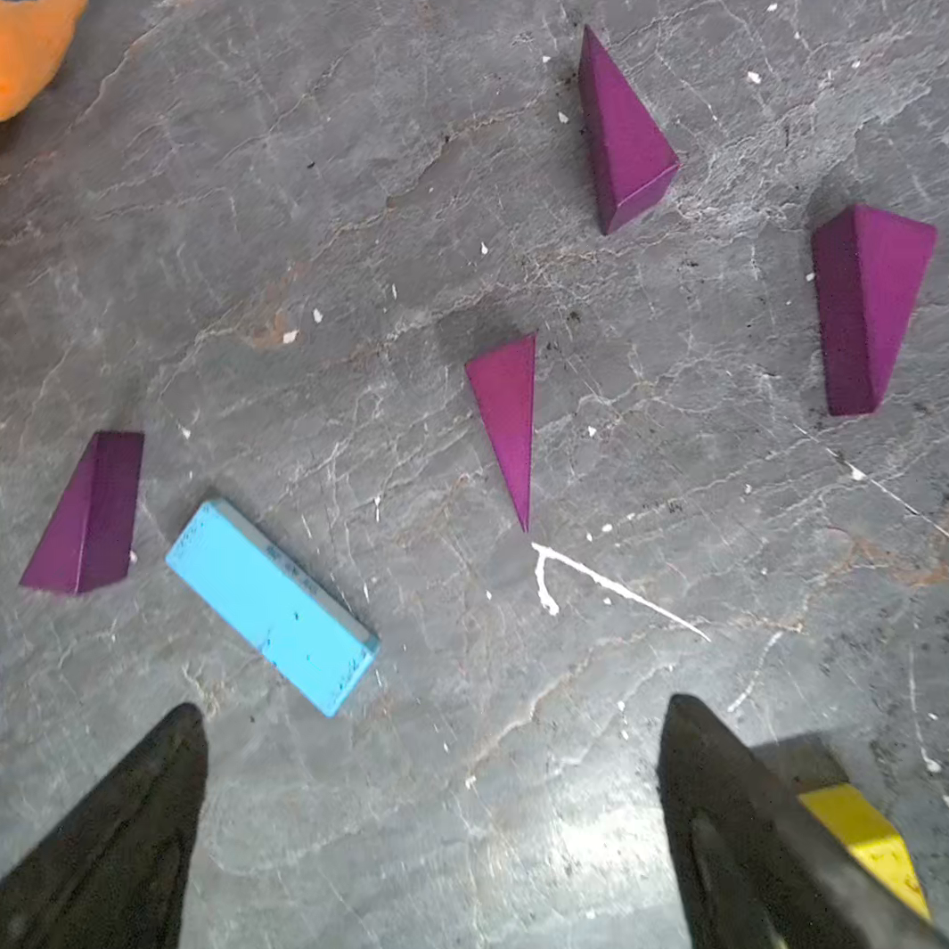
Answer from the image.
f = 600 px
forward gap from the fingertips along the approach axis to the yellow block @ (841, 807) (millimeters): 55
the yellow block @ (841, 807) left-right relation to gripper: right
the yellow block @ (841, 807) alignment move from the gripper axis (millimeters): 133 to the right / 110 down
